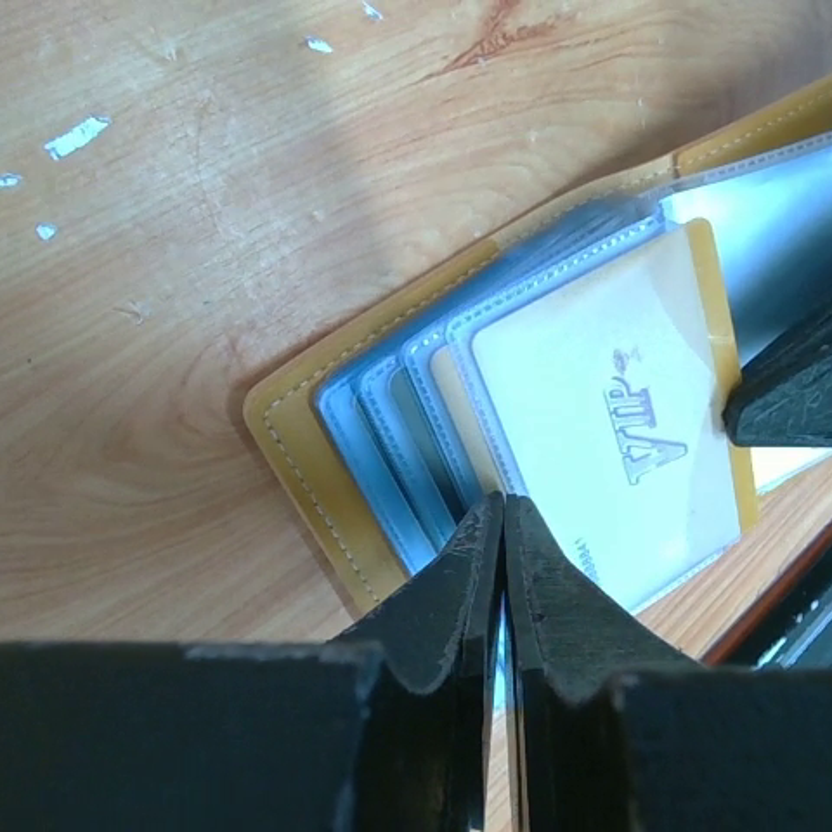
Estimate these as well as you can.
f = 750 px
[request] hey, quick one: which side does the VIP card at [624, 416] need to scoot toward to be centred horizontally in the picture?
[reply] Left.
[request] To keep away from the open card holder at [295, 434], should the gripper head left or head right?
[reply] Right.
